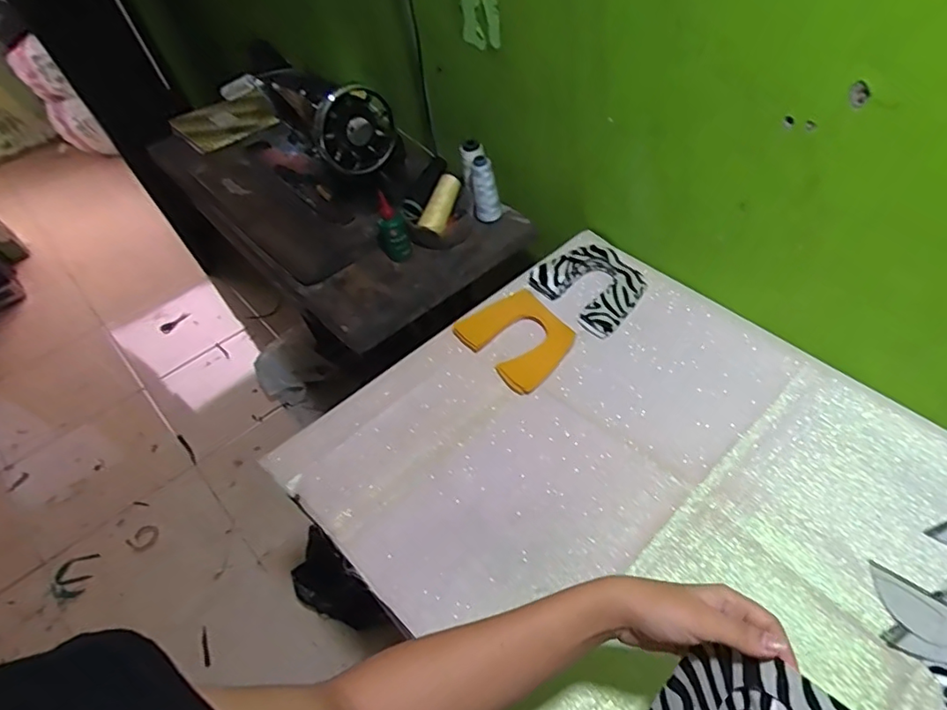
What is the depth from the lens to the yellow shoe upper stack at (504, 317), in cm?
80.9
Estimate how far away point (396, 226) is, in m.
0.900
